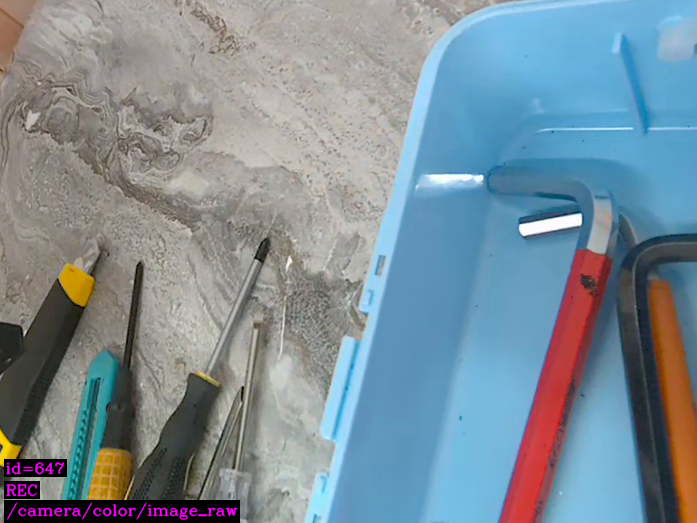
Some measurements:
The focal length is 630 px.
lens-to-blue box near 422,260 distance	236 millimetres.
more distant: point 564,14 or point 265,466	Point 265,466.
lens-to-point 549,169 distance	279 millimetres.
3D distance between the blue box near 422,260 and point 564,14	88 millimetres.
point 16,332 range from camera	304 millimetres.
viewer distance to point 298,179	343 millimetres.
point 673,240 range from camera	241 millimetres.
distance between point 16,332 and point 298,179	170 millimetres.
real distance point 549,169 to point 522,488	116 millimetres.
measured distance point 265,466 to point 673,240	182 millimetres.
